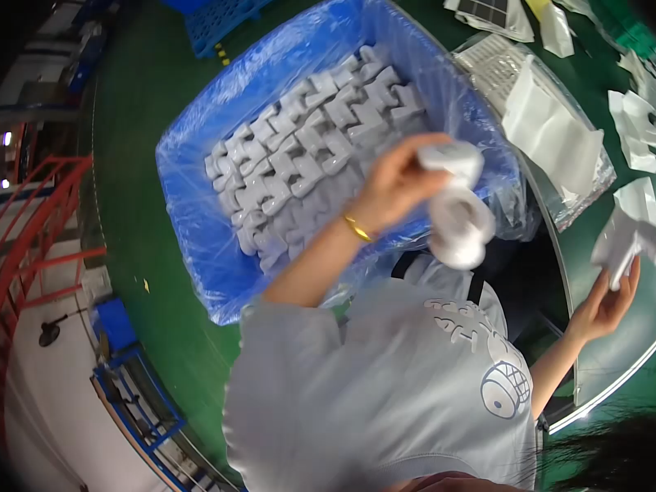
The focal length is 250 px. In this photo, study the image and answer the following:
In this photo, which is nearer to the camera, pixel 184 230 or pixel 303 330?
pixel 303 330

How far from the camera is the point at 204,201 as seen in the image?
660mm

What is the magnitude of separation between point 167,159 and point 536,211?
0.881 metres

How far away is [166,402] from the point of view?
5.973ft

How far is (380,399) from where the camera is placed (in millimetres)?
153

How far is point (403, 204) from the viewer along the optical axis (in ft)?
0.797

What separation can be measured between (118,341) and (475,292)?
3333 millimetres

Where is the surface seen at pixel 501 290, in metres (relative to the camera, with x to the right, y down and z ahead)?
(0.439, 0.107, 0.523)

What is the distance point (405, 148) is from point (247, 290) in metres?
0.500

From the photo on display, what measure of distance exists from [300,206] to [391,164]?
49.2 cm

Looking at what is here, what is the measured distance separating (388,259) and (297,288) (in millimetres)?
232

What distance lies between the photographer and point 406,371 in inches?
6.92

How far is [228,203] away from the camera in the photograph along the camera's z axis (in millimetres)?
717

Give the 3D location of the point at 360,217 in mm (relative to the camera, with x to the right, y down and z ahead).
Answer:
(34, -30, 264)

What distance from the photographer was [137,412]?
161.7cm

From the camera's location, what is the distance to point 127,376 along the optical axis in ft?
5.649

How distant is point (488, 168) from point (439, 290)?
0.220 meters

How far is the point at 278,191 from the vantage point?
0.671 m

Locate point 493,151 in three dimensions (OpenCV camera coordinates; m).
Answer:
(0.265, -0.159, 0.324)
